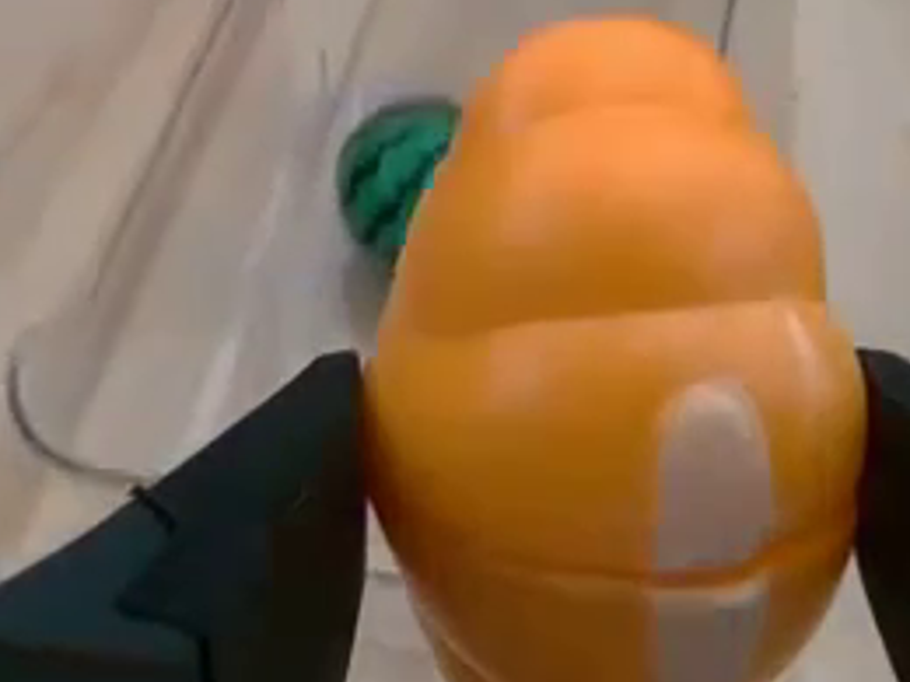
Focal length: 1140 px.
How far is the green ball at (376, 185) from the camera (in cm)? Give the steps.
Physical size ≈ 5.0 cm
Endpoints: (353, 236), (416, 100)
Apparent size = √((416 - 353)² + (236 - 100)²) = 150 px
Distance = focal length × physical size / apparent size = 1140 × 5.0 / 150 = 38.0 cm
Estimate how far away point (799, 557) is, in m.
0.09
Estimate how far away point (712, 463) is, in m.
0.08
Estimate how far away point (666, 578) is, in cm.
8.3
